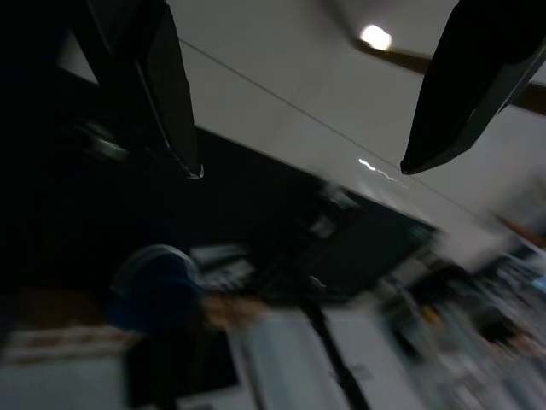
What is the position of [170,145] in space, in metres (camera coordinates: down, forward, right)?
(-0.016, 0.082, -0.025)

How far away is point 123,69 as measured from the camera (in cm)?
6.6

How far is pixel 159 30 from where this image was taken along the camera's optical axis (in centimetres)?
6.9

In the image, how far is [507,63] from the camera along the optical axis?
0.066 m

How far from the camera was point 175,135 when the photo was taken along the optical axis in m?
0.086

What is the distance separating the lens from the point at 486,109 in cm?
7.5

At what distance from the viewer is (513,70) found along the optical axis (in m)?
0.066

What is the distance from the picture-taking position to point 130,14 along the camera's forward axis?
0.207 feet

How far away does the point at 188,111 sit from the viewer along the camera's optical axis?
0.313ft

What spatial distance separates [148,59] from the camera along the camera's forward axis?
0.066 meters
